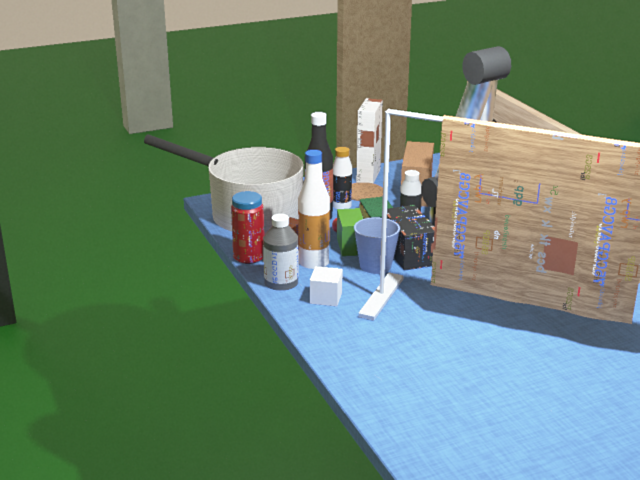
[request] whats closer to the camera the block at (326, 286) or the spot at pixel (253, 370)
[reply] The block at (326, 286) is nearer the lens.
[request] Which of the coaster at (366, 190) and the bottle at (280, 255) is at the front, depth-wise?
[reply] The nearer one is the bottle.
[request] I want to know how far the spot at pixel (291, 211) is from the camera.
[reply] Estimated at 2.05 m.
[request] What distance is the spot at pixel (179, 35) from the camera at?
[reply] Close to 6.34 m.
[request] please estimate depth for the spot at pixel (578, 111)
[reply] Maybe 5.08 m.
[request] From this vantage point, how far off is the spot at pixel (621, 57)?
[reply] 5.92 m or so.
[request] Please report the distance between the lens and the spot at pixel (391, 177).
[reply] Around 2.30 m.
